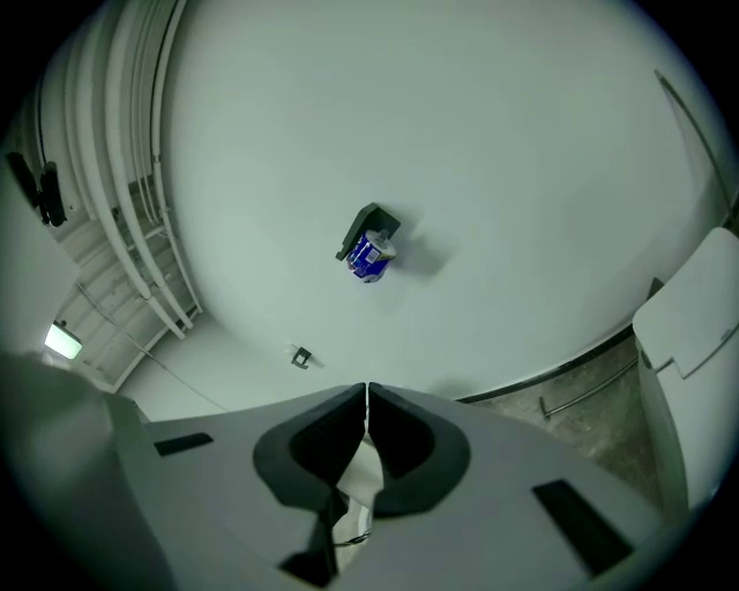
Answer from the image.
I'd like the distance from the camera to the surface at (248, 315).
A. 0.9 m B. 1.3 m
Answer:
B
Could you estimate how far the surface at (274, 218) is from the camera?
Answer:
0.6 m.
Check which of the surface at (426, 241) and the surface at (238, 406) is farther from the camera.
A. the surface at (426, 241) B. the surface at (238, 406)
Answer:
B
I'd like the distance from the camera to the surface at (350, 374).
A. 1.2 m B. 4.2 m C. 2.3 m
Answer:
A
